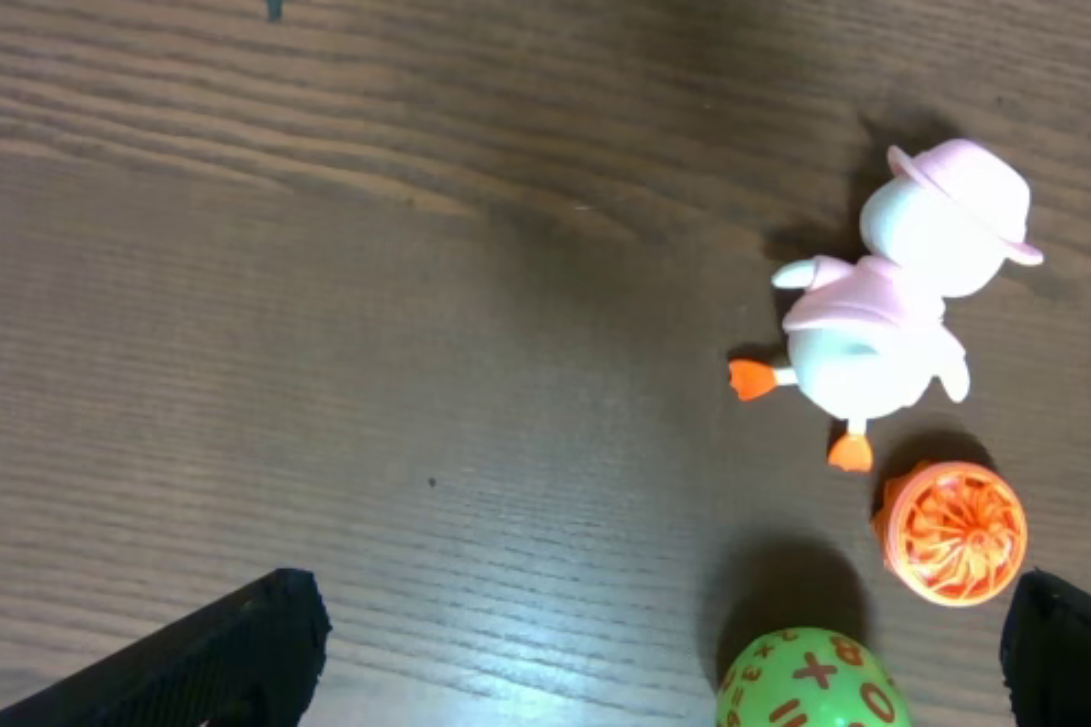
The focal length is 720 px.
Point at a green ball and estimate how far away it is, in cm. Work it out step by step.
Location: (809, 695)
Endpoints: (719, 690), (898, 690)
Span in pixels = 898 - 719 = 179 px
Actual span ≈ 5.8 cm
Distance from the camera = focal length × actual span / span in pixels = 720 × 5.8 / 179 = 23.3 cm
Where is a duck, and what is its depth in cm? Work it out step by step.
Location: (873, 346)
Endpoints: (819, 406), (997, 157)
Span in pixels = √((997 - 819)² + (406 - 157)²) = 306 px
Actual span ≈ 10.2 cm
Distance from the camera = focal length × actual span / span in pixels = 720 × 10.2 / 306 = 24.0 cm
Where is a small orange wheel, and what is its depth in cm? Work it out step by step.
Location: (951, 523)
Endpoints: (878, 534), (1025, 534)
Span in pixels = 1025 - 878 = 147 px
Actual span ≈ 5.3 cm
Distance from the camera = focal length × actual span / span in pixels = 720 × 5.3 / 147 = 26.0 cm
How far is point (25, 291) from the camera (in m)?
0.267
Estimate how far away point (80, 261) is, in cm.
26.9
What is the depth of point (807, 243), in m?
0.285
